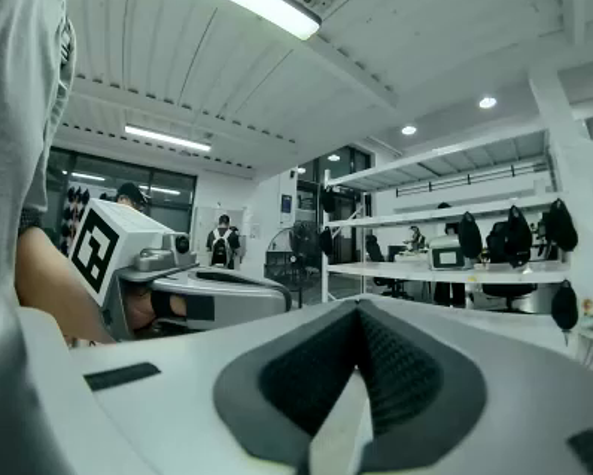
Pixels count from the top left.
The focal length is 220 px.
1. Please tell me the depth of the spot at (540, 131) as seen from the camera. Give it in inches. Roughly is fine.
27
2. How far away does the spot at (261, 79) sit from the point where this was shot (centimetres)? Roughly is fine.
205
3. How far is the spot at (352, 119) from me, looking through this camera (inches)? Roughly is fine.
102
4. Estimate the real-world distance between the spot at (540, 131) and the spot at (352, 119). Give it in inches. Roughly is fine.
88
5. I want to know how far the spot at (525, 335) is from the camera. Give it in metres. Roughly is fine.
0.89
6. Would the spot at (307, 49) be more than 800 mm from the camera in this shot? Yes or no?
yes
